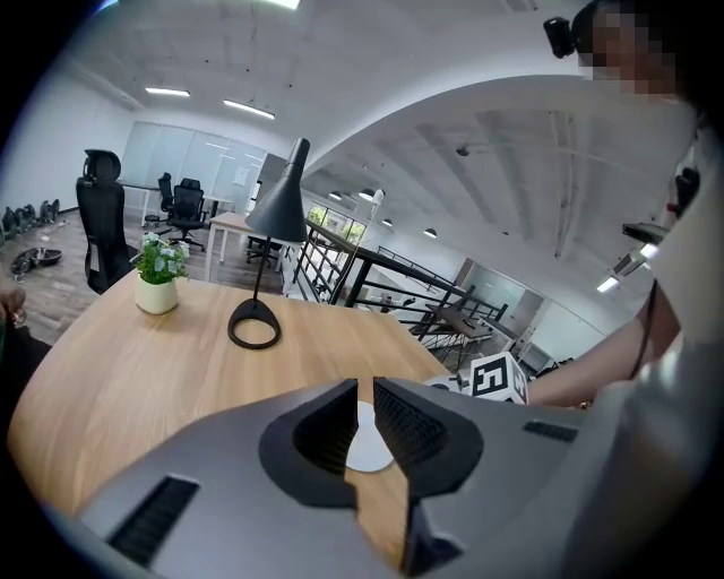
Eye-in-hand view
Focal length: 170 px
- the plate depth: 25.6 cm
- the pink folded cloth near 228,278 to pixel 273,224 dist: no pink folded cloth visible
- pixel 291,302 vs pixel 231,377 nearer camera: pixel 231,377
